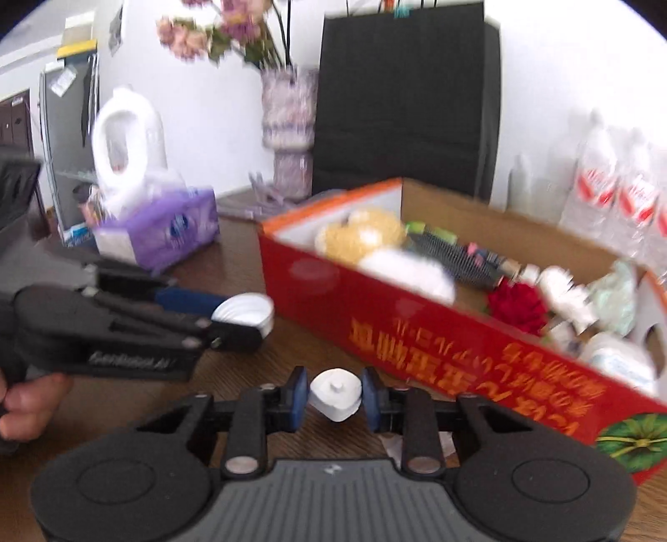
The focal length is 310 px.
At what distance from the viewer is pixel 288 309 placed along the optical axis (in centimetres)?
24.0

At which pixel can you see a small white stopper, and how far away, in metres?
(336,395), 0.123 metres

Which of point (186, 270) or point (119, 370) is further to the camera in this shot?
point (186, 270)

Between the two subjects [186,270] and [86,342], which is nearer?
[86,342]

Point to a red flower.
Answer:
(516, 307)

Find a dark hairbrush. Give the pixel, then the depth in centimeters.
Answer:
(454,259), 23.5 centimeters

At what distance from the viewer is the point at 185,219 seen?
1.055ft

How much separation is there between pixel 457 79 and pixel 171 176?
14.41 inches

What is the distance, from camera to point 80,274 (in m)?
0.13

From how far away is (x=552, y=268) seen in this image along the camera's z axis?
10.00 inches

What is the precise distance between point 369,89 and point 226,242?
0.920 ft

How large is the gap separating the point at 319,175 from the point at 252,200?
13.9 centimetres

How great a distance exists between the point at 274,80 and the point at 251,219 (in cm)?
24.4

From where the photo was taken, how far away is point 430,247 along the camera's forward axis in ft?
0.81

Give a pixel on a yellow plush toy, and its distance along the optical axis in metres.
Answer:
(362, 236), 0.241 metres

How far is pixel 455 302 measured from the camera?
26.0 centimetres

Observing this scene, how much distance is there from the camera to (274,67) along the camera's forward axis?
0.41 m

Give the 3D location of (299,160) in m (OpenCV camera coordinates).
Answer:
(-0.062, -0.241, 0.496)

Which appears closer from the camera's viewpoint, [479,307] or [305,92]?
[479,307]

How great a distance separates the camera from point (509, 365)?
136mm

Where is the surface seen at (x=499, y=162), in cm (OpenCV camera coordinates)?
(23.9, -20.1, 37.4)
